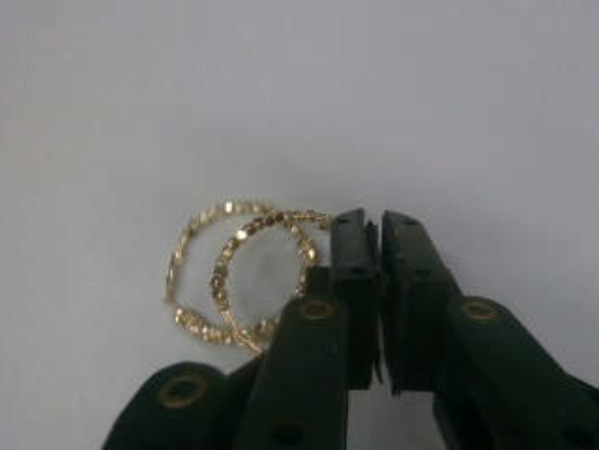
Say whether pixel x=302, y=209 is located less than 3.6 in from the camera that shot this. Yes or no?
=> no
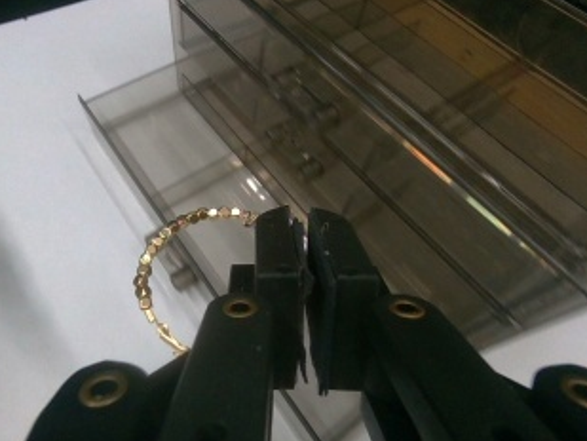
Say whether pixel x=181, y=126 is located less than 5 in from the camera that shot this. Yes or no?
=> no
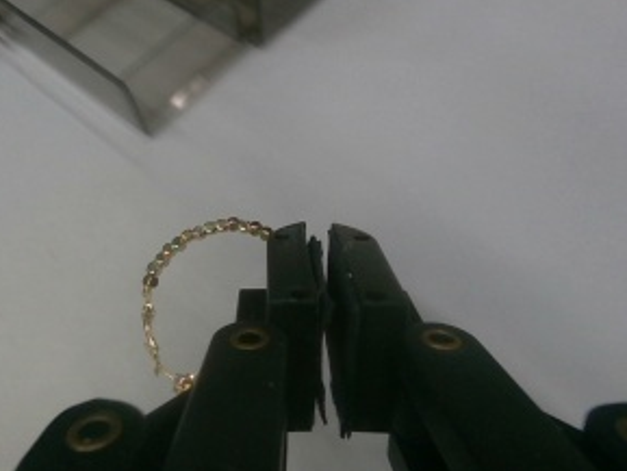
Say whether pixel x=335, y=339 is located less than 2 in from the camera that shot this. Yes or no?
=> no
